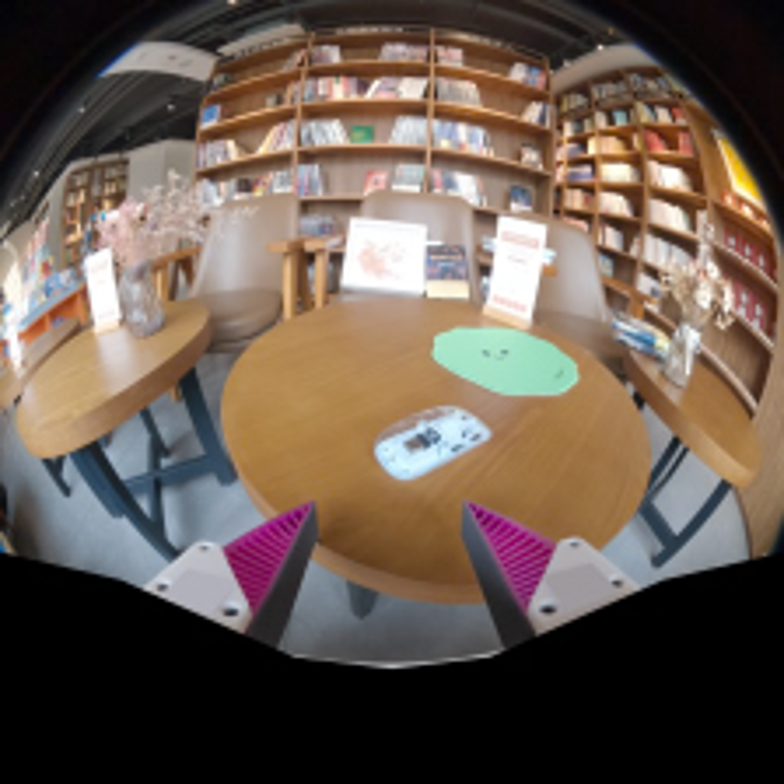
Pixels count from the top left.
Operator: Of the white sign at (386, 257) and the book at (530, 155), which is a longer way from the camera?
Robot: the book
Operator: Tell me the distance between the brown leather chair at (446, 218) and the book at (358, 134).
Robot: 1.298 meters
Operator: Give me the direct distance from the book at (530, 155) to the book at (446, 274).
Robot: 1.517 meters
